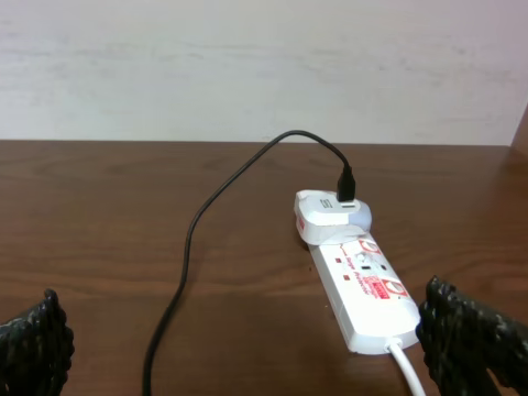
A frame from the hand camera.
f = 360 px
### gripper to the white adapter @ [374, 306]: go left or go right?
right

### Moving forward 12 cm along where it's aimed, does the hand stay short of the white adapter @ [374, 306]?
yes

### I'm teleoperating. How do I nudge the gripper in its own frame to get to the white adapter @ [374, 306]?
right by 10.9 cm, down by 12.4 cm and forward by 14.8 cm

